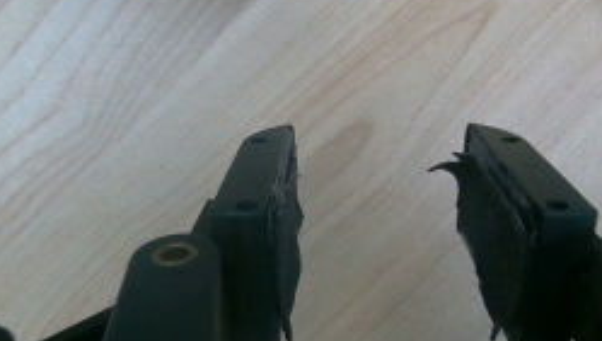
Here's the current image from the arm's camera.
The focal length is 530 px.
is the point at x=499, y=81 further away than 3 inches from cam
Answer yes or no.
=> Yes.
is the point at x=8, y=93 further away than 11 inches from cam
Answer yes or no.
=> No.
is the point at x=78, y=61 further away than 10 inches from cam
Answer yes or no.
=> No.
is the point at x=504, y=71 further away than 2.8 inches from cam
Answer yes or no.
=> Yes.
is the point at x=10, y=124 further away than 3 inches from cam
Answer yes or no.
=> Yes.
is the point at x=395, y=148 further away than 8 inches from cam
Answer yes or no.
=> No.
